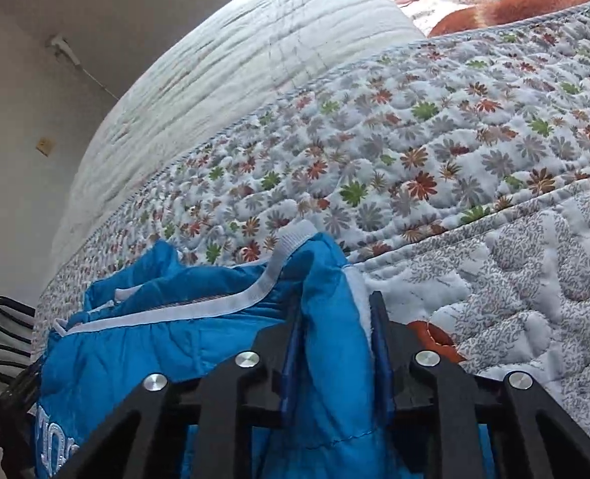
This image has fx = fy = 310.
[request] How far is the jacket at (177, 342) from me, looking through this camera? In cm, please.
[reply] 15.2 cm.
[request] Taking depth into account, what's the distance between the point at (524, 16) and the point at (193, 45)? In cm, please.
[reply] 64.6 cm.
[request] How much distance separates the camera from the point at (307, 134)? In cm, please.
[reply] 19.0 cm.
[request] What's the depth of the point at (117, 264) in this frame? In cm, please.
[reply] 29.4 cm.
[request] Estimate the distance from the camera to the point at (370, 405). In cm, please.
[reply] 8.5 cm.
